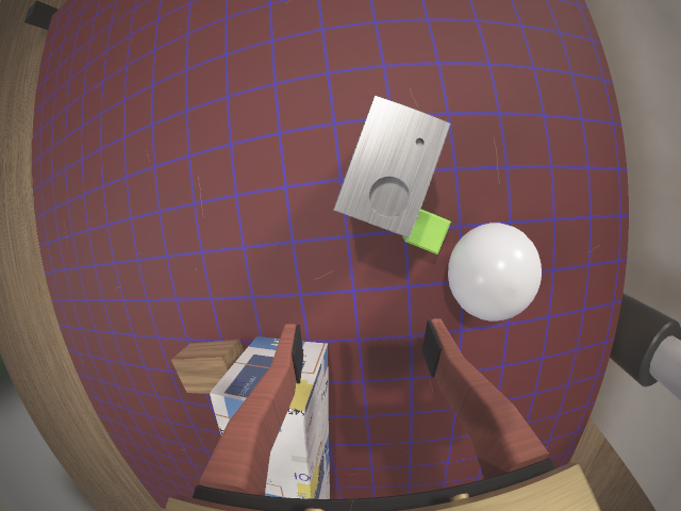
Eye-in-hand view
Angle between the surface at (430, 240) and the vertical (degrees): 90
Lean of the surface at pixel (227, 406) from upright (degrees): 90
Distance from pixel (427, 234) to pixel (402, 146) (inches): 3
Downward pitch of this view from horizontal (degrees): 76
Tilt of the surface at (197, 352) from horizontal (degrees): 90
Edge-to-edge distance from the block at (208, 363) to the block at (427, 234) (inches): 7
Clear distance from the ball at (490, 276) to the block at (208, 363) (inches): 7
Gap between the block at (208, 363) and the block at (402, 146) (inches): 6
